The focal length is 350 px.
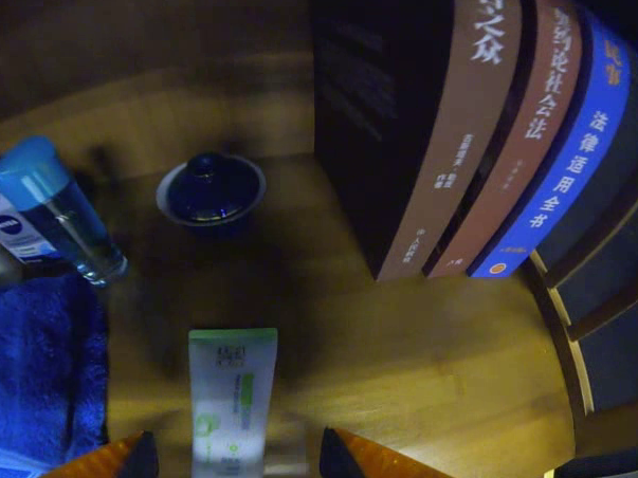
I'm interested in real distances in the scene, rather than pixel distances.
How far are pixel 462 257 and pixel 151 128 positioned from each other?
26.4 cm

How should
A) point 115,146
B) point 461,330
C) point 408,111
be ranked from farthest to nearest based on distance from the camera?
1. point 115,146
2. point 461,330
3. point 408,111

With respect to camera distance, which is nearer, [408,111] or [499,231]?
[408,111]

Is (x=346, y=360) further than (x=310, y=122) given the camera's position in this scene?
No

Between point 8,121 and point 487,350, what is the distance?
426mm

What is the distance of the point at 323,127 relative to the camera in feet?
0.880

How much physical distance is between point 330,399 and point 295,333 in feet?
0.172

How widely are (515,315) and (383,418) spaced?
13.8 centimetres

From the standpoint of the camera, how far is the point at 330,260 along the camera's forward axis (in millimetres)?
250

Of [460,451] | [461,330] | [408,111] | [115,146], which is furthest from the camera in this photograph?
[115,146]

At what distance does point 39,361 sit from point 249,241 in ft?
0.564

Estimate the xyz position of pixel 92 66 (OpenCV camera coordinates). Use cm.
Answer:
(-15.0, -16.1, 18.7)

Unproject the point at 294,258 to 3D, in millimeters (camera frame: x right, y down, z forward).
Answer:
(-17, 16, 249)

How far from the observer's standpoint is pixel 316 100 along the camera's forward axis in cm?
26.1

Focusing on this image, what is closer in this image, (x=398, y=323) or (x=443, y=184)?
(x=443, y=184)

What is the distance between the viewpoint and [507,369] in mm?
204

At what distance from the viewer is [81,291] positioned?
180 millimetres

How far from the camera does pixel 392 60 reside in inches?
5.32

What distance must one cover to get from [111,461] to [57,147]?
0.966 feet

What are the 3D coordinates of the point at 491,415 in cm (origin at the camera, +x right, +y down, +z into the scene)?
(12.3, 12.1, 18.1)

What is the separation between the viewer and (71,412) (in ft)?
0.415

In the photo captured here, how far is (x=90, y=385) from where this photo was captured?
153 mm

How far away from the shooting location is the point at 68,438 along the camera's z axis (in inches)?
4.55
